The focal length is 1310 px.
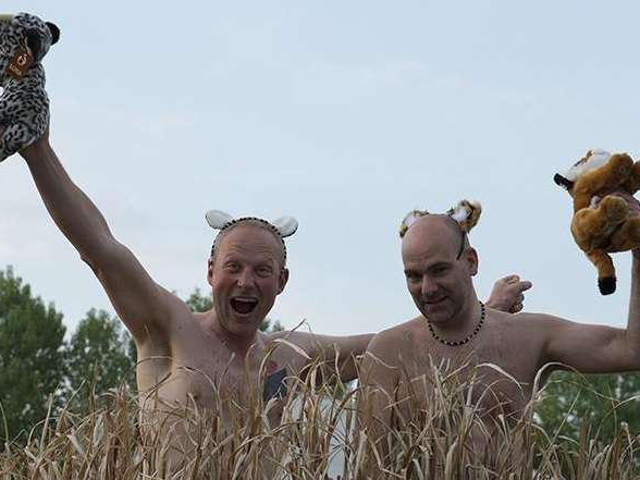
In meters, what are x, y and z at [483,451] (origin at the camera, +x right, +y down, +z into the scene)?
(0.38, 0.50, 3.08)

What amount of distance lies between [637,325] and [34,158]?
5.51ft

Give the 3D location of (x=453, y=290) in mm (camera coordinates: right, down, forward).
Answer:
(379, 142, 3730)

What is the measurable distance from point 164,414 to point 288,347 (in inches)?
32.2

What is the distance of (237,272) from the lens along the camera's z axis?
3850 mm

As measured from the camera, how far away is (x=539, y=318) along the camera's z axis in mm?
3910

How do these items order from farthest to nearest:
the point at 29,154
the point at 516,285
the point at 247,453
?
1. the point at 516,285
2. the point at 29,154
3. the point at 247,453

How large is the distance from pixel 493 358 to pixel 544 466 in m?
0.74

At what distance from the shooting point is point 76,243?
12.0 feet

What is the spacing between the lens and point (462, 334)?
3802 millimetres

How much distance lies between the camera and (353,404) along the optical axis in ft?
10.3

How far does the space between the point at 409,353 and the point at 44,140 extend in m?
1.18

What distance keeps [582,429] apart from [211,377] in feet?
3.83

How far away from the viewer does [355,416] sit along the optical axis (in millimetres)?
3059

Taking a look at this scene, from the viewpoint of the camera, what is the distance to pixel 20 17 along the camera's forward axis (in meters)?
3.58

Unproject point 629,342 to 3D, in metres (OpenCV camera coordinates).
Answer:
(0.84, 0.28, 3.58)

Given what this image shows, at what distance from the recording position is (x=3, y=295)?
20.2m

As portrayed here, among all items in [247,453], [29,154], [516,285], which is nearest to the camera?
[247,453]

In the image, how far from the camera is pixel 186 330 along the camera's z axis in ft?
12.7

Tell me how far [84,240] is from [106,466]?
0.81m

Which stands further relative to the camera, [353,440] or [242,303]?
[242,303]

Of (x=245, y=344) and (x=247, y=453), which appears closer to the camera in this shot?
(x=247, y=453)

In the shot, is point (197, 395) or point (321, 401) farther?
point (197, 395)
